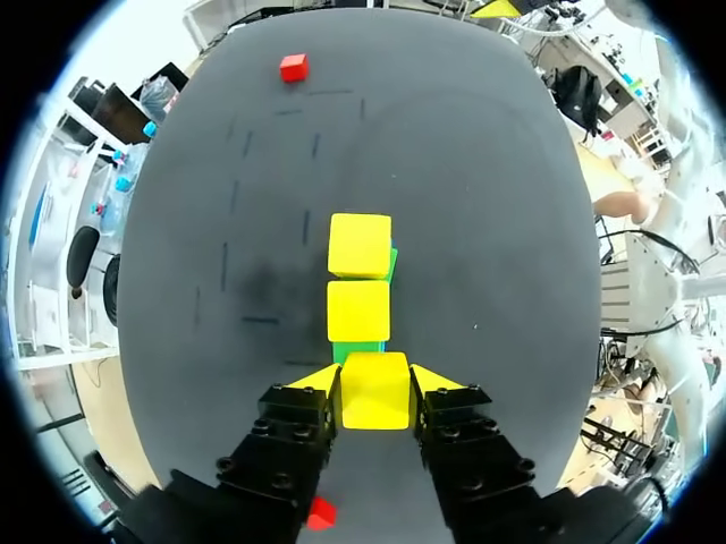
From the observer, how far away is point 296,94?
0.226 metres

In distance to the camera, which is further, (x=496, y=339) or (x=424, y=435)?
(x=496, y=339)

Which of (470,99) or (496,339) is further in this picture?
(470,99)

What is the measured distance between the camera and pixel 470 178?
0.728 ft

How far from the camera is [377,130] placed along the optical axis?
0.223m

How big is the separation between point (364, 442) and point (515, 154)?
36.5cm

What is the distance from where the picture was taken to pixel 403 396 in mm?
95

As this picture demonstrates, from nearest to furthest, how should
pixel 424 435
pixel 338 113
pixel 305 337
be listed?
pixel 424 435 < pixel 305 337 < pixel 338 113

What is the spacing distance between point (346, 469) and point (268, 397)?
7.63 inches

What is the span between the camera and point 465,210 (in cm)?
21.7

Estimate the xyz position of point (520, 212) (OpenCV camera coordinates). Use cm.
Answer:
(16.1, -7.1, 22.2)

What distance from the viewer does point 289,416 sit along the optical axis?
0.212ft

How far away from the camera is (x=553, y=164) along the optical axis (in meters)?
0.236

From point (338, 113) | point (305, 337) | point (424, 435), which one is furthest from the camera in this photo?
point (338, 113)

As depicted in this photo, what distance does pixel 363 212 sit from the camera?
21.2cm

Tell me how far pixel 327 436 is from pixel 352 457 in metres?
0.171

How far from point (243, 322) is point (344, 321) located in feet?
0.443

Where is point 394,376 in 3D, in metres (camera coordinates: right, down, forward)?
(0.009, 0.043, 0.097)

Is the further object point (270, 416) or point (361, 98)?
point (361, 98)

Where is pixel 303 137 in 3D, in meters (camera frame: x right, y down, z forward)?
(-0.076, -0.151, 0.218)

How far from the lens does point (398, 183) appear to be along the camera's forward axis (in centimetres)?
21.7

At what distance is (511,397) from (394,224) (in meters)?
0.216

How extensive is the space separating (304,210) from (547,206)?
27.7 centimetres
